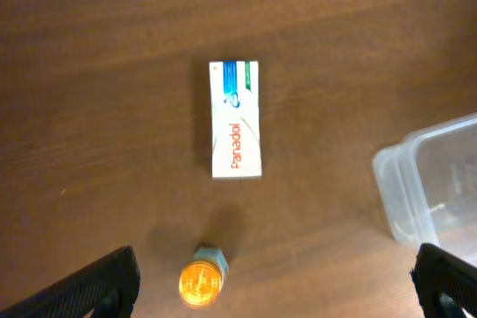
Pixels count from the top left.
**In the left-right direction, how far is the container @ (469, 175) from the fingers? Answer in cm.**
right by 23.2

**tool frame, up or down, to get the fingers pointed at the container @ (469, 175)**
down

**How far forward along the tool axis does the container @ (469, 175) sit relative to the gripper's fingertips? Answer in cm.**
23.3

